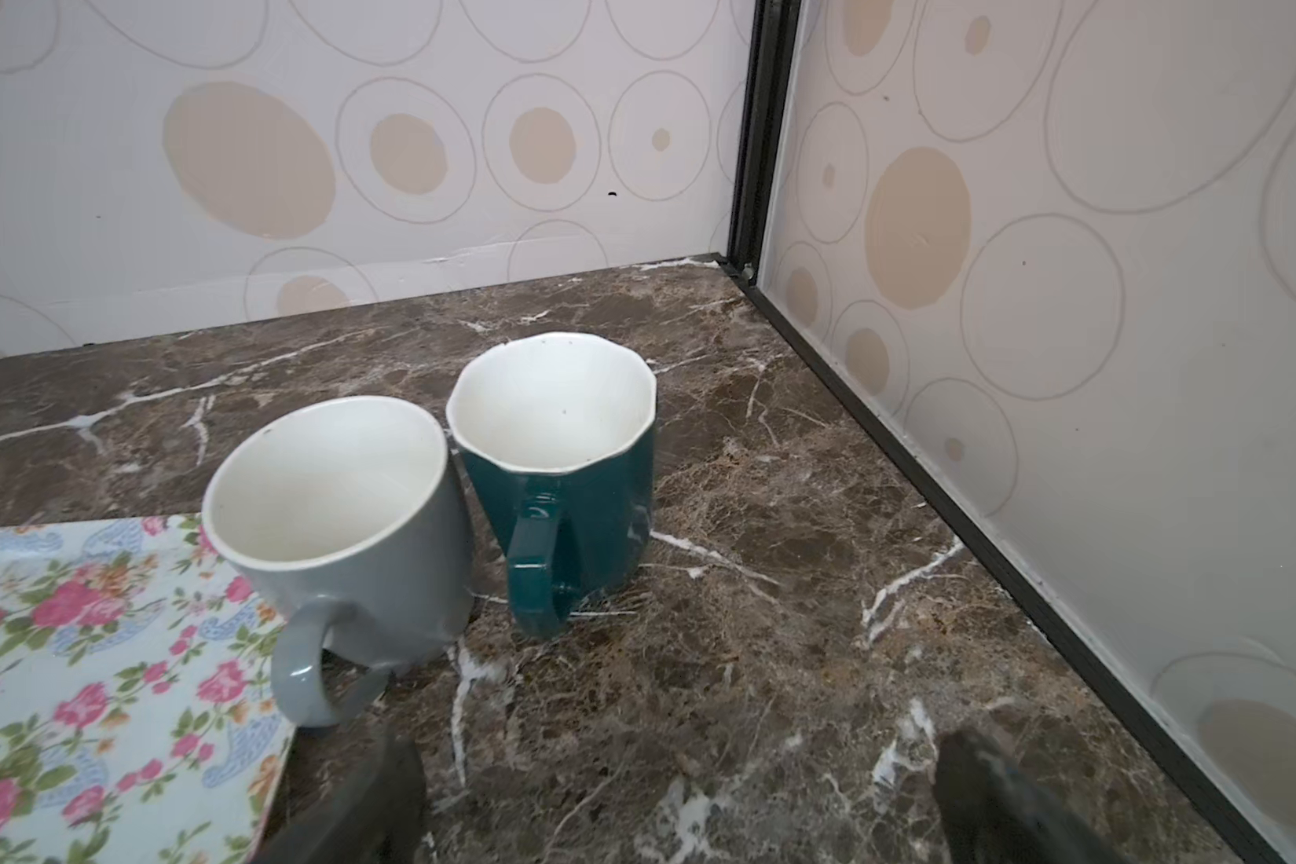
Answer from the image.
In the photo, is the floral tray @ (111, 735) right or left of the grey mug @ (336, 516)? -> left
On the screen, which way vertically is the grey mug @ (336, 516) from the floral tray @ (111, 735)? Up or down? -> up
